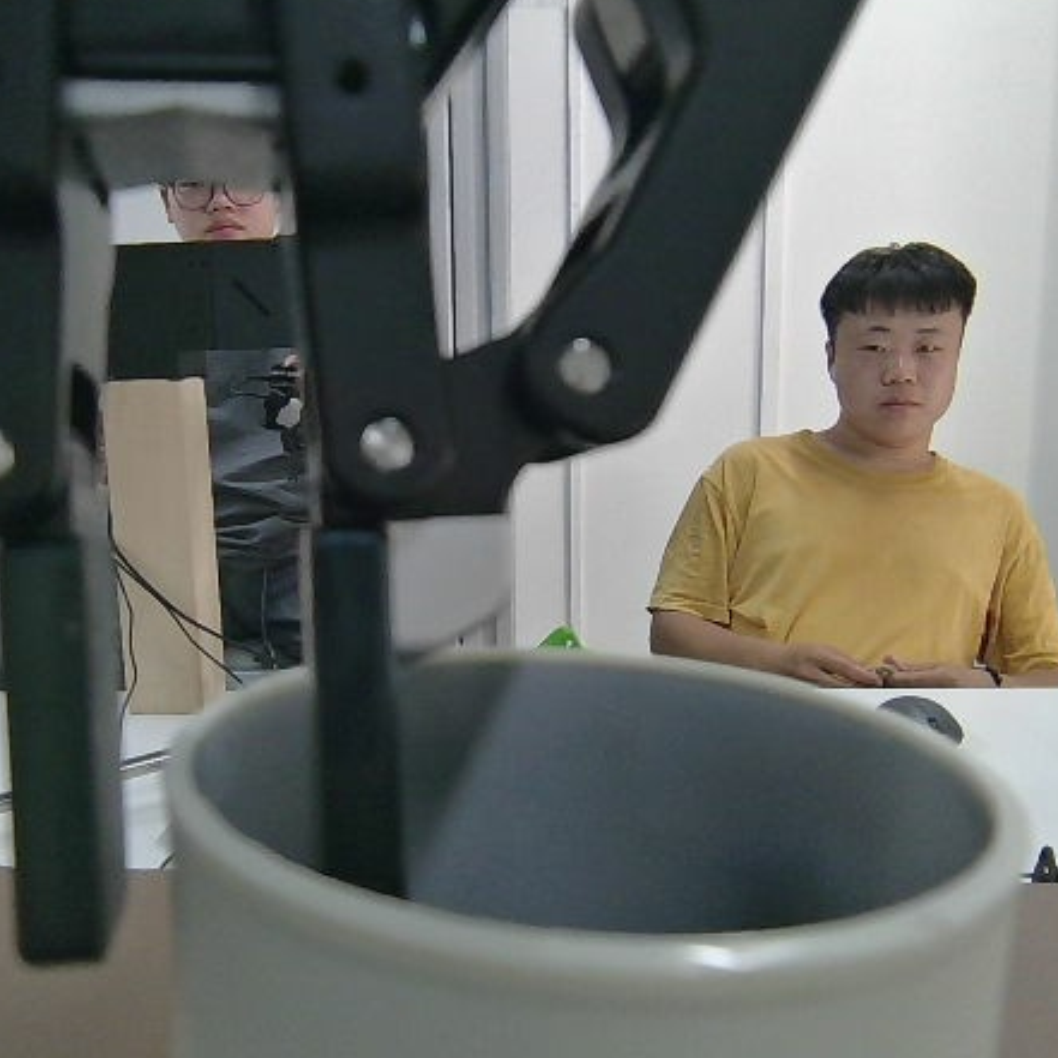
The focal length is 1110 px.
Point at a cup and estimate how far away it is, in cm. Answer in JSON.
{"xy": [708, 905], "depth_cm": 14.7}
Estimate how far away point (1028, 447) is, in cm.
246.5
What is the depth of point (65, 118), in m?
0.11
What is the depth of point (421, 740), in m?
0.15
